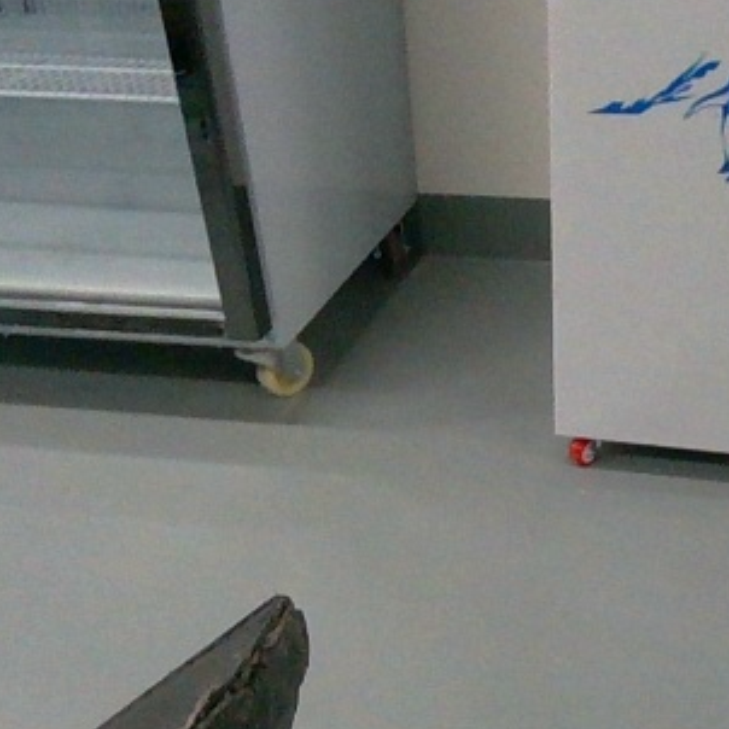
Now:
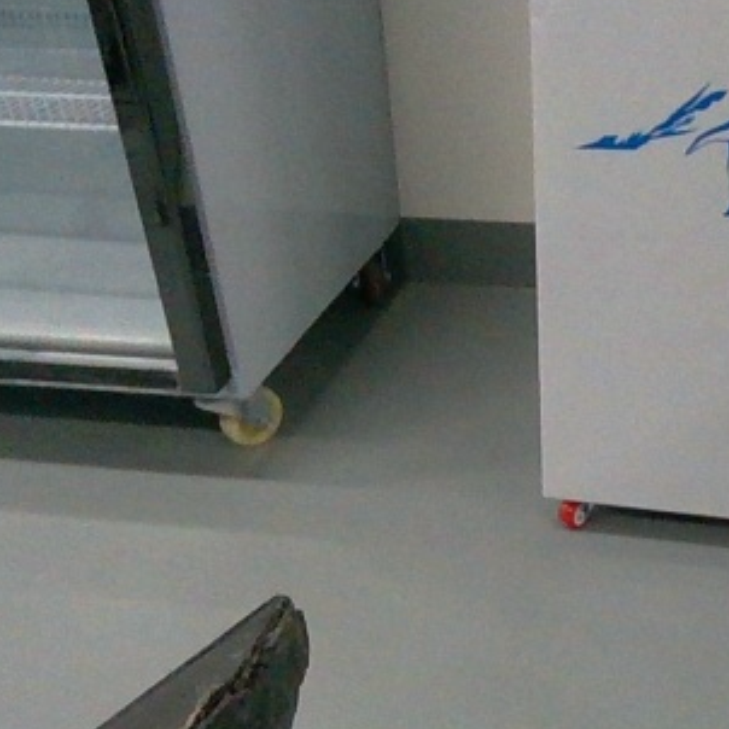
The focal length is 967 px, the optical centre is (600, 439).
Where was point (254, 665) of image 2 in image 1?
on the gripper
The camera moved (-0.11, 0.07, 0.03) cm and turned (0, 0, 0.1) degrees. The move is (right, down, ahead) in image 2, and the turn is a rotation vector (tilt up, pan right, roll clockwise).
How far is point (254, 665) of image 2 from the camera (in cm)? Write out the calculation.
Match in image 1: it moves with the camera, so can't triangulate
Depth by eye ~ 8.6 cm
